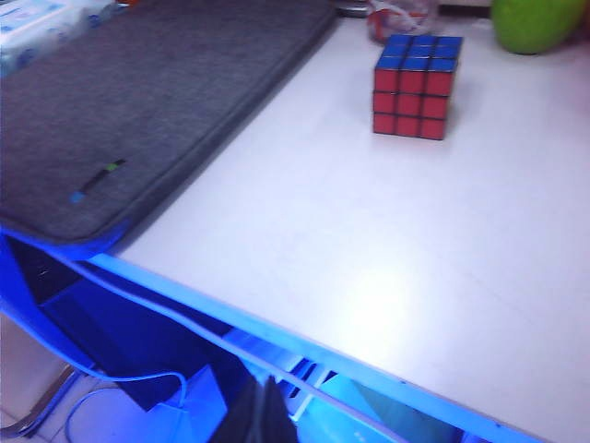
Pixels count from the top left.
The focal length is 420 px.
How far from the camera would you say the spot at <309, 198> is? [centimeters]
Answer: 30.3 cm
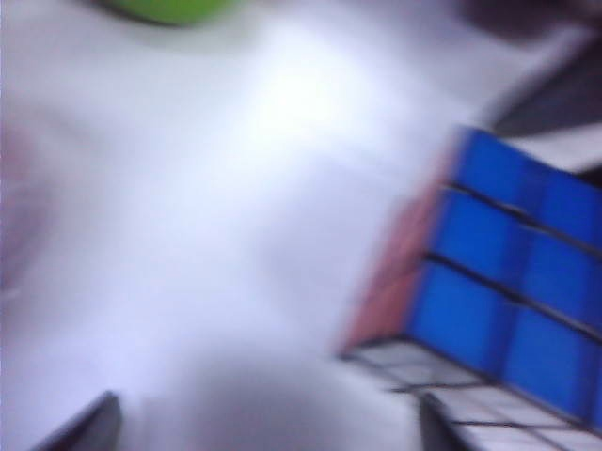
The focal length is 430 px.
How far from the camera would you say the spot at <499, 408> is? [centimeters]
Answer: 9.3 cm
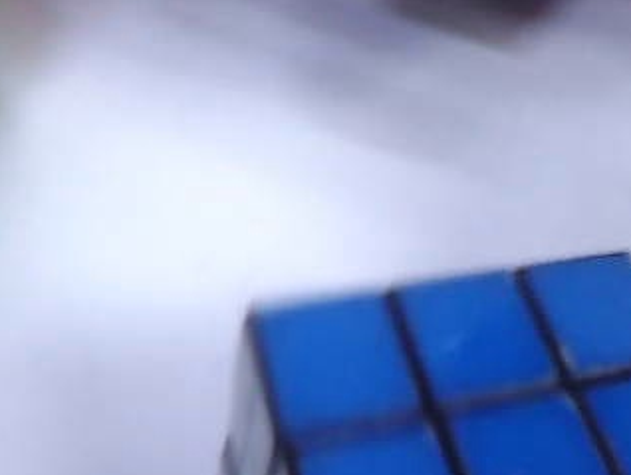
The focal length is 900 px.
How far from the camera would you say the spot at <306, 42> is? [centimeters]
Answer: 23.3 cm
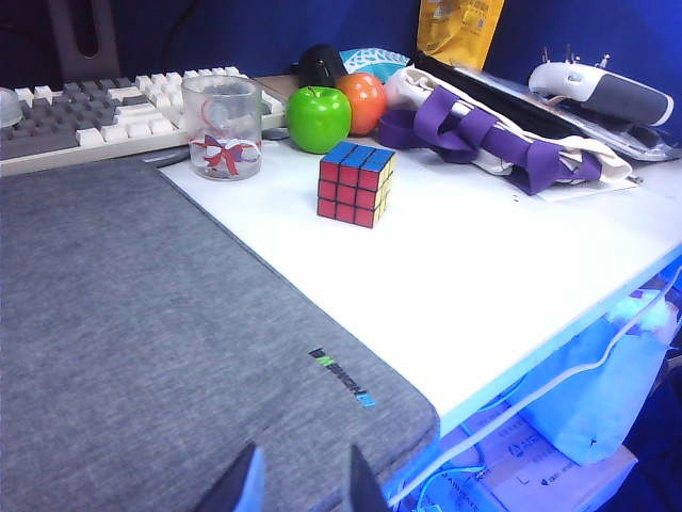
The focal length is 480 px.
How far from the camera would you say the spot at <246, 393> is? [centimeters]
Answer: 24.8 cm
